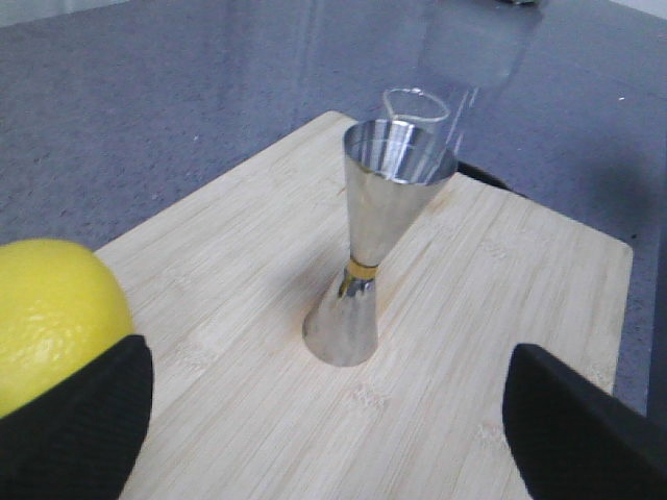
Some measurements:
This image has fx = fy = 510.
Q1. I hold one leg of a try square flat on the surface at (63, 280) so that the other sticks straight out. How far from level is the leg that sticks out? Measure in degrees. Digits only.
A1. 77

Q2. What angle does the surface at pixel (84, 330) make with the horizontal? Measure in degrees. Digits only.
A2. 31

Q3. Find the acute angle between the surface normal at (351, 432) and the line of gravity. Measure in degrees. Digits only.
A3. 0

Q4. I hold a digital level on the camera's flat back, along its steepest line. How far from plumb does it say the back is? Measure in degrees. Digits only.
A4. 41

